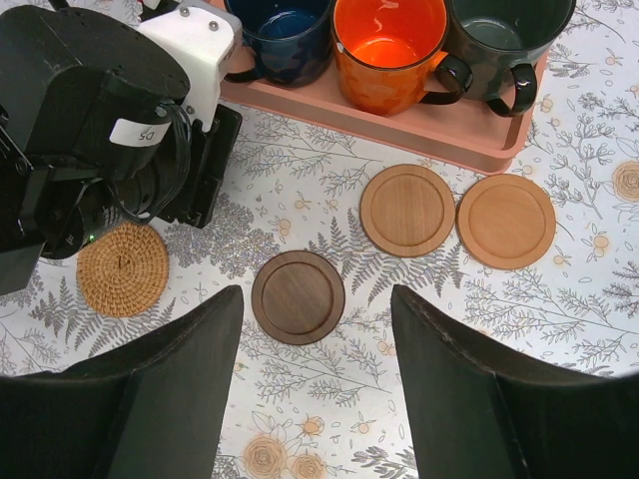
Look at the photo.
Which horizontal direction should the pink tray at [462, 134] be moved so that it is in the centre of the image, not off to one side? left
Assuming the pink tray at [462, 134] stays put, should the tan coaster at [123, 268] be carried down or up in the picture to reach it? up
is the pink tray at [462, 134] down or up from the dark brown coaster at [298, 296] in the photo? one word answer up
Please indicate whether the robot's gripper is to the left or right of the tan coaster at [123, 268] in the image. right
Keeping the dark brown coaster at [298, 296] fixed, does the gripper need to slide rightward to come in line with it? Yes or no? No
